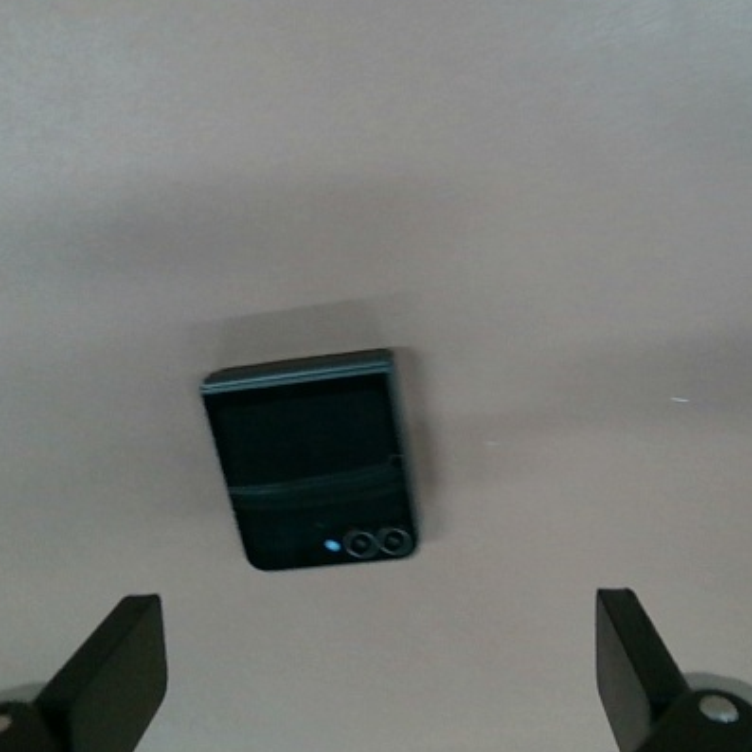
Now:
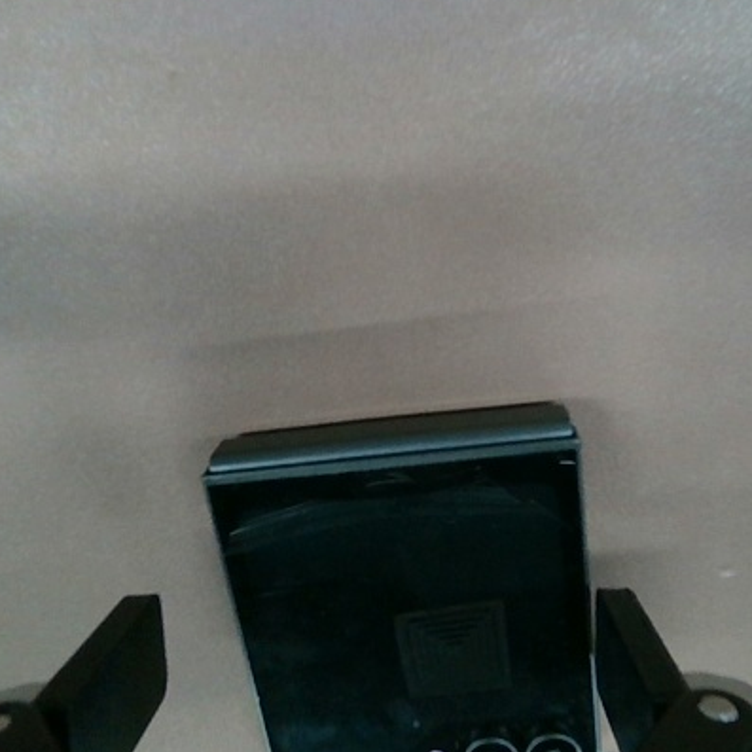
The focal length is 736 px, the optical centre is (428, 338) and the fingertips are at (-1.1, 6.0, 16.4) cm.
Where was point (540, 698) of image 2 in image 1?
[385, 508]
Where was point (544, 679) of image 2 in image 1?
[386, 497]
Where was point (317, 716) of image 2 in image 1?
[266, 520]
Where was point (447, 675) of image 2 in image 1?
[335, 496]
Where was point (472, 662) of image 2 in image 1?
[348, 488]
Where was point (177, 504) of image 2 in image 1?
[187, 406]
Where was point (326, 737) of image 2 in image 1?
[274, 535]
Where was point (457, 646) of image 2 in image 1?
[339, 480]
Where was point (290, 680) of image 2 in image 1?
[250, 499]
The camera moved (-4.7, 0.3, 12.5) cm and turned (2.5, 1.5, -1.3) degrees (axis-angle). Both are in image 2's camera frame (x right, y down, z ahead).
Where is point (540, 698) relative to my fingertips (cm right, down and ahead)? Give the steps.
Match in image 1: (385, 508)
Lens distortion: small
With the camera's turn undone = (385, 508) rotated by (-2.5, -1.5, 1.3) degrees = (361, 541)
Disparity in x = 361 - 540 = -179 px
Pixels from centre = 361 - 428 = -67 px
Depth = (focal length * move right - pixels from centre * move ahead) / disparity = (736 * (-4.7) - (-67) * 12.5) / (-179) = (-3459.2 - (-837.5)) / (-179) = -2621.7 / (-179) = 14.6 cm
Right of the camera = (x - centre x) * depth / focal length = (540 - 428) * 14.6 / 736 = 2.2 cm
Down from the camera = (y - centre y) * depth / focal length = (698 - 338) * 14.6 / 736 = 7.1 cm
From the fingertips = (right, down, depth) - fingertips = (2.2, 7.1, 14.6) - (-1.1, 6.0, 16.4) = (3.3, 1.1, -1.8) cm
Between the fingers? maybe
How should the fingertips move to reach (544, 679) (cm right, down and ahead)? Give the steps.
Match in image 1: (386, 497)
Lens distortion: small
With the camera's turn undone = (386, 497) rotated by (-2.5, -1.5, 1.3) degrees = (362, 530)
Disparity in x = 362 - 544 = -182 px
Pixels from centre = 362 - 428 = -66 px
Depth = (focal length * move right - pixels from centre * move ahead) / disparity = (736 * (-4.7) - (-66) * 12.5) / (-182) = (-3459.2 - (-825)) / (-182) = -2634.2 / (-182) = 14.5 cm
Right of the camera = (x - centre x) * depth / focal length = (544 - 428) * 14.5 / 736 = 2.3 cm
Down from the camera = (y - centre y) * depth / focal length = (679 - 338) * 14.5 / 736 = 6.7 cm
From the fingertips = (right, down, depth) - fingertips = (2.3, 6.7, 14.5) - (-1.1, 6.0, 16.4) = (3.4, 0.7, -1.9) cm
Between the fingers? maybe
